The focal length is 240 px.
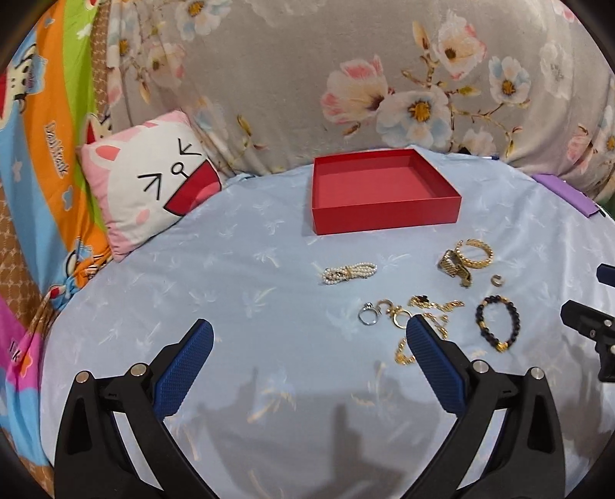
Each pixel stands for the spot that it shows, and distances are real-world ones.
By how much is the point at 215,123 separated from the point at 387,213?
0.549 metres

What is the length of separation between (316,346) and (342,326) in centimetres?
3.3

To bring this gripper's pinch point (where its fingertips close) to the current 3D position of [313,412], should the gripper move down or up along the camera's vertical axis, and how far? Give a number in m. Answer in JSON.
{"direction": "down", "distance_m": 0.094}

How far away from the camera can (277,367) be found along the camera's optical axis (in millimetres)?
193

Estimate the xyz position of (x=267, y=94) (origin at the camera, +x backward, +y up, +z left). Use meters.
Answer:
(-0.508, 0.397, 0.104)

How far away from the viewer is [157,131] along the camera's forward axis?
18.79 inches

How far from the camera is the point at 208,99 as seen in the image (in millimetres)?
520

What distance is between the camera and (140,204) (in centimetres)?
43.2

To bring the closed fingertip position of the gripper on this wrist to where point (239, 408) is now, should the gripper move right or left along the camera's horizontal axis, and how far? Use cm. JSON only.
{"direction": "left", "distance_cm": 5.7}

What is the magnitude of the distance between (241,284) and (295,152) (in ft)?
1.520

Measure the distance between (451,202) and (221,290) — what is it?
359 millimetres

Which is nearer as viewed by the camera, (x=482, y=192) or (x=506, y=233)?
(x=506, y=233)

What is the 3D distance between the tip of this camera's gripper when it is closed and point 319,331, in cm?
10.2

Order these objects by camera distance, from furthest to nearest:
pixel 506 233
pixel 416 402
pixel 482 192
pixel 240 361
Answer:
pixel 482 192, pixel 506 233, pixel 240 361, pixel 416 402

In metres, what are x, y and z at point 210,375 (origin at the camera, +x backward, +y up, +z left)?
(-0.190, -0.122, 0.094)

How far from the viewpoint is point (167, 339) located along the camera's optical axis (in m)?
0.230

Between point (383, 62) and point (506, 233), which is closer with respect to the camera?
point (506, 233)

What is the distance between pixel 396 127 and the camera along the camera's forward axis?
0.546 metres

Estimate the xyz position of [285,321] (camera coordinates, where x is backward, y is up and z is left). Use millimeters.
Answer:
(-237, -76, 23)

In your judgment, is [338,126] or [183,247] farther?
[338,126]

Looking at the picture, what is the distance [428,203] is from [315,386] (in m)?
0.292

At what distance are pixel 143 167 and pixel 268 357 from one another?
0.512 m

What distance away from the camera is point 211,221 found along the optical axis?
483 millimetres

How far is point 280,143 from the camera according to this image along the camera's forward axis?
0.610 meters

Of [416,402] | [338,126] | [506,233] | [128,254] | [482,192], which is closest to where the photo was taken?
[416,402]

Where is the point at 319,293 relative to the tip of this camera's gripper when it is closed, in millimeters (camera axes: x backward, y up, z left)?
(-134, -15, -13)

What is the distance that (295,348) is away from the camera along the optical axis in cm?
20.8
